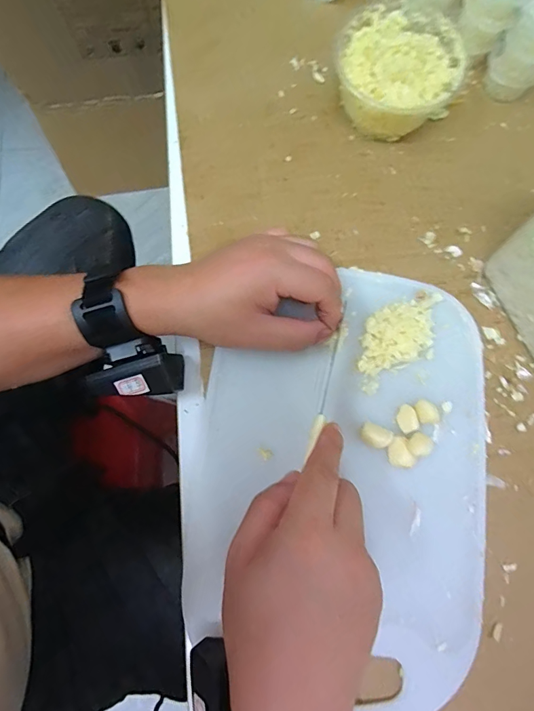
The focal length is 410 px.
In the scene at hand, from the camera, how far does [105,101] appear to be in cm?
93.2

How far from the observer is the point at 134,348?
0.297m

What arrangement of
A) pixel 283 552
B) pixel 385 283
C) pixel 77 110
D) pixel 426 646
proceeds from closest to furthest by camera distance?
pixel 283 552 → pixel 426 646 → pixel 385 283 → pixel 77 110

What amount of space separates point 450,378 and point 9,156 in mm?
1353

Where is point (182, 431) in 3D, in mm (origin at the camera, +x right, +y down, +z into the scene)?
(-65, 58, 310)

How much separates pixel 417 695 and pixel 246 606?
155 mm

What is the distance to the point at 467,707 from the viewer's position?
26.7 cm

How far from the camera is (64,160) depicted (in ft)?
3.485

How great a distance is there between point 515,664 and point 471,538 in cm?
8.3

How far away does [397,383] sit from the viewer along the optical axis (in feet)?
1.034

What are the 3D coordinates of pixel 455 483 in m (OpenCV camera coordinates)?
(0.138, 0.094, 0.298)

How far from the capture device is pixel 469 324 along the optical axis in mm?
334

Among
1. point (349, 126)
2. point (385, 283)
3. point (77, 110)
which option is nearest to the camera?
point (385, 283)

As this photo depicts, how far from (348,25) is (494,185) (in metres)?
0.187

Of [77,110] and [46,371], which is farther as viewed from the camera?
[77,110]

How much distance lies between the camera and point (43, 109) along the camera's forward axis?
36.48 inches

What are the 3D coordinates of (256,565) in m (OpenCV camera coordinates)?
(-0.005, 0.110, 0.211)

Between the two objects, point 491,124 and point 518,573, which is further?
point 491,124

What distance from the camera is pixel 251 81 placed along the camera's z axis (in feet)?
1.301

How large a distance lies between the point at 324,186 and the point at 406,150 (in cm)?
8.8

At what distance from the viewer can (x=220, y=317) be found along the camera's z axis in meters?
0.282

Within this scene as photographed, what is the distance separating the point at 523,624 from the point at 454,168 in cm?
37.2

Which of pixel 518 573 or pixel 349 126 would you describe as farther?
pixel 349 126
